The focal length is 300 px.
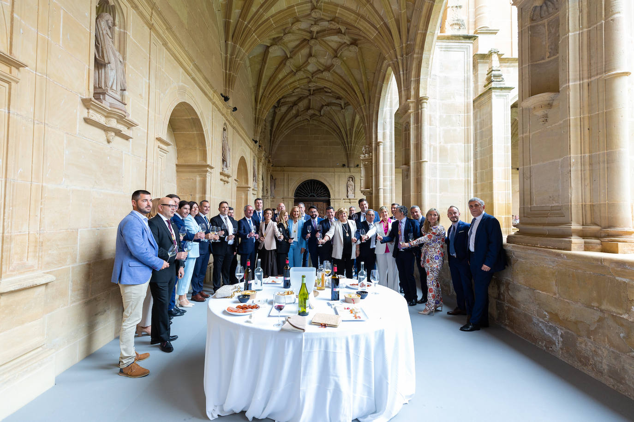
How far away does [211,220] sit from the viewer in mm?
5234

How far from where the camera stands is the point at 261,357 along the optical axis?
1.81 m

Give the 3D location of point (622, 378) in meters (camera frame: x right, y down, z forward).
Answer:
(2.23, 1.23, 2.23)

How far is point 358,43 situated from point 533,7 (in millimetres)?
8198

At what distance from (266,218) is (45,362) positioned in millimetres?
3603

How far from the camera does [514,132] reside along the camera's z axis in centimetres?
1545

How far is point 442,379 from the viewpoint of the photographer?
2518mm

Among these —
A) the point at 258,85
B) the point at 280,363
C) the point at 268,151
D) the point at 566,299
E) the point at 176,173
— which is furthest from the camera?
the point at 268,151

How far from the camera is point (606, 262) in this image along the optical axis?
7.62 ft

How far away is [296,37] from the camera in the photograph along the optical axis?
10484mm

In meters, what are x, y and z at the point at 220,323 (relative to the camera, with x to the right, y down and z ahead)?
(-0.62, 0.72, 1.96)

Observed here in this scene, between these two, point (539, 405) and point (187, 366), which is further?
point (187, 366)

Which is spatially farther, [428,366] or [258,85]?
[258,85]

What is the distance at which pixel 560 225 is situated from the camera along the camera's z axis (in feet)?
9.46

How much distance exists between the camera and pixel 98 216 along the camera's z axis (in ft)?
10.3

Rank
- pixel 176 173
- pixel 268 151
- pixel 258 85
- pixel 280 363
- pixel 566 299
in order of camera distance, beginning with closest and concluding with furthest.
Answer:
pixel 280 363, pixel 566 299, pixel 176 173, pixel 258 85, pixel 268 151

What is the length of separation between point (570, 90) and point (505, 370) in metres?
2.58

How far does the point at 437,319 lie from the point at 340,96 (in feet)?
41.1

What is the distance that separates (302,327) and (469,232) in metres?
2.82

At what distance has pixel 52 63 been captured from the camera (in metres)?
2.54

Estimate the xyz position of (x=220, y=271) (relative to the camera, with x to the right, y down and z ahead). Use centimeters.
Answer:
(-172, 108, 545)

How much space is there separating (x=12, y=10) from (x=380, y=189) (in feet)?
31.3

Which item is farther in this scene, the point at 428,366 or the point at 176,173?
the point at 176,173
